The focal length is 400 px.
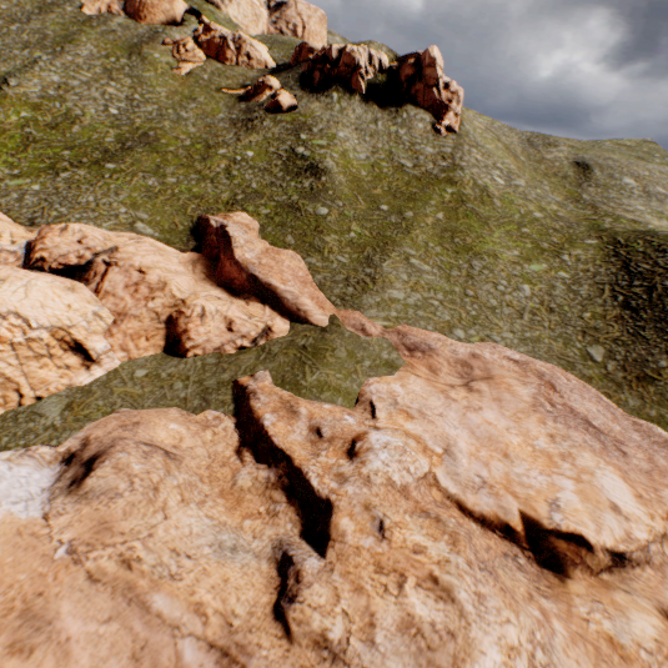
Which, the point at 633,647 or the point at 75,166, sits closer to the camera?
the point at 633,647

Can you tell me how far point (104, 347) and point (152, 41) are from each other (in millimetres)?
61270

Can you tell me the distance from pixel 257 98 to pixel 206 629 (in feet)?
202

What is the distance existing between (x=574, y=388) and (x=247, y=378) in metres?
20.8

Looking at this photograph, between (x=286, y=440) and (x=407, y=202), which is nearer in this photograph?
(x=286, y=440)

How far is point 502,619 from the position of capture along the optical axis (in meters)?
12.6

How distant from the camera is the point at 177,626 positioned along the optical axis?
12172 mm

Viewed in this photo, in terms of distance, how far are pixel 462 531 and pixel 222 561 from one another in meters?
8.83

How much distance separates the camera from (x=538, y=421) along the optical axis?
22184 mm

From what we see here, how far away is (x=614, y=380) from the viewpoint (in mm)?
26980

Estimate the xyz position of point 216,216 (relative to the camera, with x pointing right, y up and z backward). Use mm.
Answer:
(-11108, 11245, -38622)

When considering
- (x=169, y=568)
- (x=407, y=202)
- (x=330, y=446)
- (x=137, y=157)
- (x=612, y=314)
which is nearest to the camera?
(x=169, y=568)

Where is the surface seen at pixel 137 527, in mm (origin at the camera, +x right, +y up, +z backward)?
(-6570, -6515, -14022)

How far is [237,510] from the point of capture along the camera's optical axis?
56.1 ft

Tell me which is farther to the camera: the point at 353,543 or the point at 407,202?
the point at 407,202

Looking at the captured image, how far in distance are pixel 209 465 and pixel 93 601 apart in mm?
7384

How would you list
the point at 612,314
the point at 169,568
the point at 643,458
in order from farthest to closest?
the point at 612,314, the point at 643,458, the point at 169,568

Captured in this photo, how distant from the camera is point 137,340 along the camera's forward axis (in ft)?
88.6

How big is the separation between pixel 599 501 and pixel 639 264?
24833mm

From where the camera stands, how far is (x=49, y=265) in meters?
30.3

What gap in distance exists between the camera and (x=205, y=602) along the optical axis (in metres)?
12.6

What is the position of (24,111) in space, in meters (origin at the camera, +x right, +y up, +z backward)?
(-36.20, 26.15, -48.50)

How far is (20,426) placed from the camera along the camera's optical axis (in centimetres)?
2311
